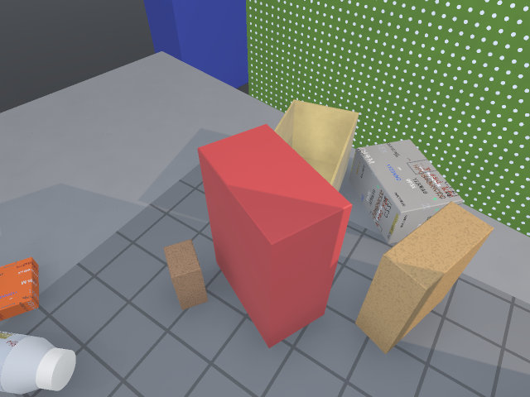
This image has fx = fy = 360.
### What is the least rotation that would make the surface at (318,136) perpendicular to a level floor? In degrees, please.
0

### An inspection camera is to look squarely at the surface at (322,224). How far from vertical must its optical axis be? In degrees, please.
89

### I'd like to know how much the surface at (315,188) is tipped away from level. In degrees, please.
0

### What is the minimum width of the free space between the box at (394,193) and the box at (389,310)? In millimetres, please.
42

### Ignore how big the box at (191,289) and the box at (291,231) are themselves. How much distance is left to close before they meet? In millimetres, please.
21

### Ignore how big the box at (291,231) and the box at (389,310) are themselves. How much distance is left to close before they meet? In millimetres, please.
29

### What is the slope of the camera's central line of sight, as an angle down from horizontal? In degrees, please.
46

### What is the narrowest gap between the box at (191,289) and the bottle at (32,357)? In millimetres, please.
92

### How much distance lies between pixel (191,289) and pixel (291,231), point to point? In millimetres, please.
152

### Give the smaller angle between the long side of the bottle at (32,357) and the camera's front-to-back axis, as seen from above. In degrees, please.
82

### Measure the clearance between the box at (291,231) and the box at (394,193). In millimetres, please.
113

